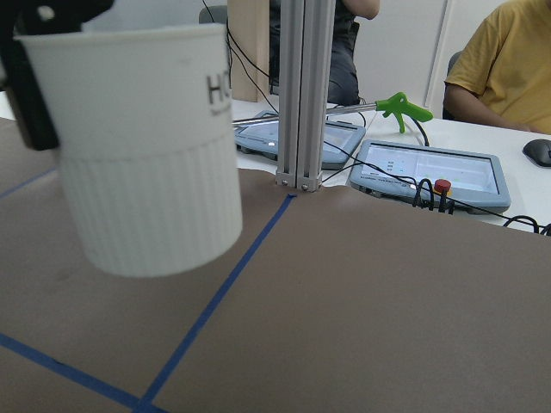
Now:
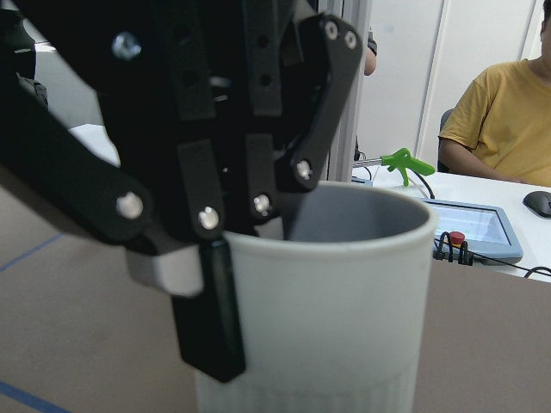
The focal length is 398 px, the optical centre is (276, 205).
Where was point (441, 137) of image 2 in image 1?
[447, 82]
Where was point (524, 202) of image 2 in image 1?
[524, 151]
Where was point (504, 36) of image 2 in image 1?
out of view
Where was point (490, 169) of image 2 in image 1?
[496, 117]
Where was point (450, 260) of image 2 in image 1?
[431, 208]
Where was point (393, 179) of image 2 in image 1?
[388, 126]
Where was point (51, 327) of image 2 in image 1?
[16, 264]
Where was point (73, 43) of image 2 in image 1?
out of view
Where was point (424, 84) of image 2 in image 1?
[437, 25]
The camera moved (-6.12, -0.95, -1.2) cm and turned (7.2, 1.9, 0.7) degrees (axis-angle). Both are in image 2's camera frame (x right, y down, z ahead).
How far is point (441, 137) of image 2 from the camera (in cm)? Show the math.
Same point in image 1: (447, 82)
Lens distortion: small
With the camera's turn undone = (447, 82) rotated by (-7.2, -1.9, -0.7) degrees = (426, 134)
Disparity in x = 426 - 441 = -15 px
Pixels from centre = 426 - 276 = 150 px
Depth = (focal length × move right - pixels from centre × move ahead) / disparity = (398 × (-6.12) - 150 × (-1.2)) / (-15) = (-2435.76 - (-180)) / (-15) = -2255.76 / (-15) = 150.4 cm
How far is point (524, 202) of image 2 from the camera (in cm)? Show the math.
Same point in image 1: (524, 151)
Lens distortion: small
With the camera's turn undone = (524, 151) rotated by (-7.2, -1.9, -0.7) degrees = (503, 199)
Disparity in x = 503 - 524 = -21 px
Pixels from centre = 503 - 276 = 227 px
Depth = (focal length × move right - pixels from centre × move ahead) / disparity = (398 × (-6.12) - 227 × (-1.2)) / (-21) = (-2435.76 - (-272.4)) / (-21) = -2163.36 / (-21) = 103.0 cm
